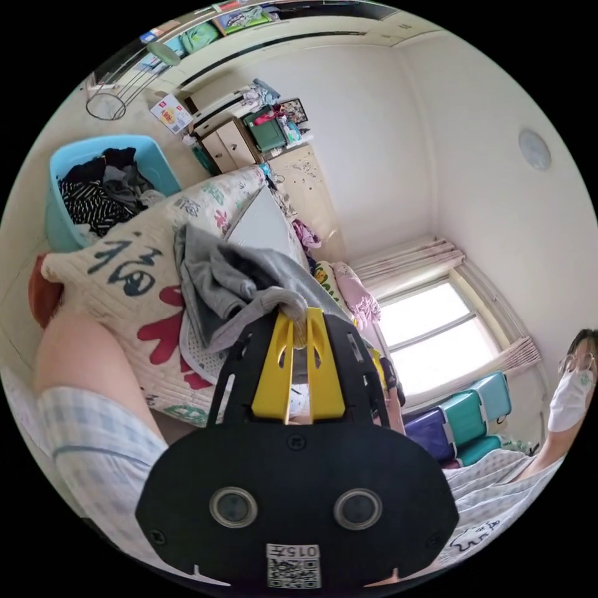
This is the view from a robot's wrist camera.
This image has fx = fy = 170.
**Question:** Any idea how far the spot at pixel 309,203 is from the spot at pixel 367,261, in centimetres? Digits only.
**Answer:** 148.0

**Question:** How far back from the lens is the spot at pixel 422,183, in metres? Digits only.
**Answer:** 2.080

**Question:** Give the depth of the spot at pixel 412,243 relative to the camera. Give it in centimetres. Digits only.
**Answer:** 289.6

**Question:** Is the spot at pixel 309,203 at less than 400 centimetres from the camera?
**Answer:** Yes

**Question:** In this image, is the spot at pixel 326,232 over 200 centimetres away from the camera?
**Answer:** Yes

